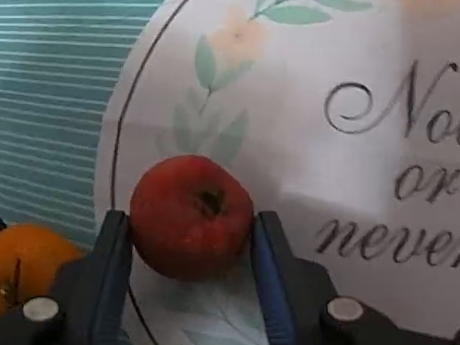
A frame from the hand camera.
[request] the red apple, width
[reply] about 3.2 cm
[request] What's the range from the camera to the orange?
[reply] about 11.8 cm
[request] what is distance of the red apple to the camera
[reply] about 10.8 cm
